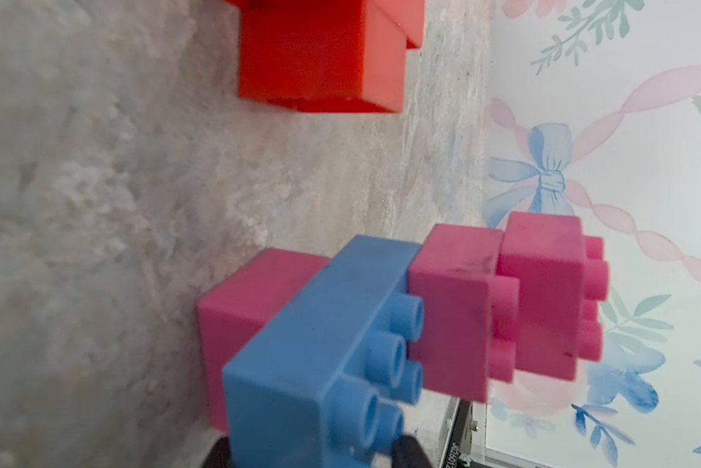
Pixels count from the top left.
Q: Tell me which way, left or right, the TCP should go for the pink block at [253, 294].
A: left
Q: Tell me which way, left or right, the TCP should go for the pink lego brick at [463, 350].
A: right
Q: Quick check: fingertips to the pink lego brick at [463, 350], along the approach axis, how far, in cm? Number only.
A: 1.9
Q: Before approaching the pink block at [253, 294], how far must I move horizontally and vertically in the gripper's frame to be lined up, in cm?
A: 1.4 left, then 2.3 up
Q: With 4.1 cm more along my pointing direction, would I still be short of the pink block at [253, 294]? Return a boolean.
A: False
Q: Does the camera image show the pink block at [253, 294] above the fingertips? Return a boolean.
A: True
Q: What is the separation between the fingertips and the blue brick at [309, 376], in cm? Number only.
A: 3.0
